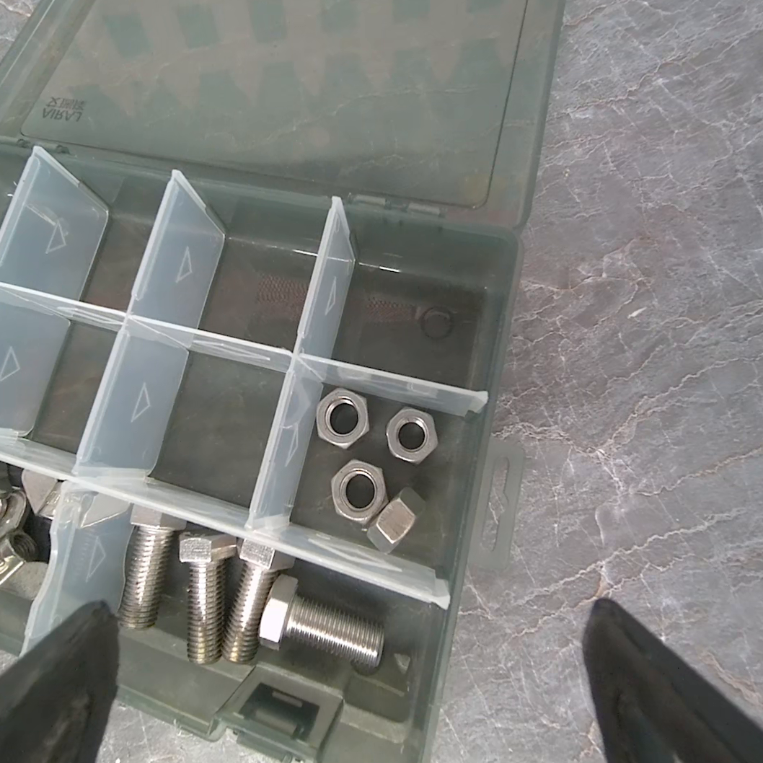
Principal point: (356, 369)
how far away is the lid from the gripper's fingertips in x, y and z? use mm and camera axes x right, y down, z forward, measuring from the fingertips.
(-10, -205, 183)

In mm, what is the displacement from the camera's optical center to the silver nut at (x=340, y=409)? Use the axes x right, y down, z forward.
(-4, 22, 229)

